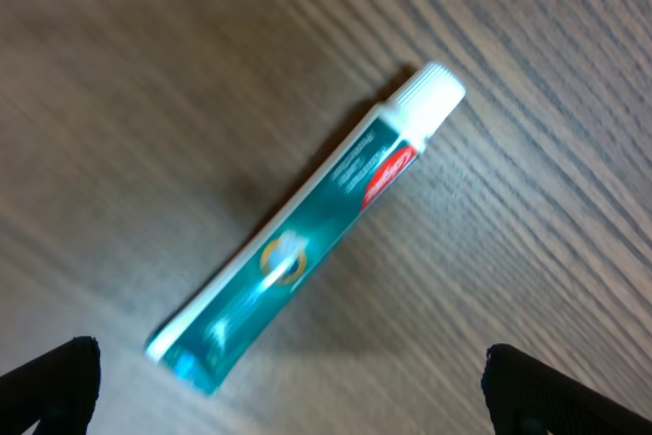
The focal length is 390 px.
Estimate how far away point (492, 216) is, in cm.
14.6
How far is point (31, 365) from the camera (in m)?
0.075
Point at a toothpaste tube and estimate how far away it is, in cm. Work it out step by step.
Pixel: (201, 342)
Endpoints: (174, 372), (458, 80)
Span in the image = sqrt((458 - 174)**2 + (372 - 80)**2) = 407 px
True span ~ 14.6 cm
Distance from the camera = focal length * true span / span in the image = 390 * 14.6 / 407 = 14.0 cm
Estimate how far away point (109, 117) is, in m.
0.142
